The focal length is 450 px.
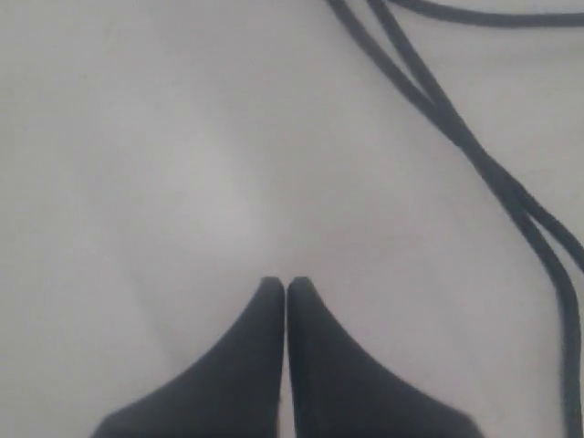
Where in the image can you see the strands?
[475, 150]

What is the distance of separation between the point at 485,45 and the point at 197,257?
177mm

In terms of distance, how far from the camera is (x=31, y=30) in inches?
9.56

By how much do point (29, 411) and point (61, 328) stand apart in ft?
0.143

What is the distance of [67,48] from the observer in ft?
0.788

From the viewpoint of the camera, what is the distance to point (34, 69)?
9.49 inches

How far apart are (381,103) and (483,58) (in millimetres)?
53

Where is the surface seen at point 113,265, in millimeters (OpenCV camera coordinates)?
(-90, 34, 231)

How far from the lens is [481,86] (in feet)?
0.727

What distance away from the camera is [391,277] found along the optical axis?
0.221 m

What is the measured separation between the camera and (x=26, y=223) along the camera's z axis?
236mm

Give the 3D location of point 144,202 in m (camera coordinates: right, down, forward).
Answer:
(-0.075, 0.002, 0.231)

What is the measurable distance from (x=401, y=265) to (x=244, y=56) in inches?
5.19

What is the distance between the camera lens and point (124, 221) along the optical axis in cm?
23.2

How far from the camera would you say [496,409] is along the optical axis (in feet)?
0.718
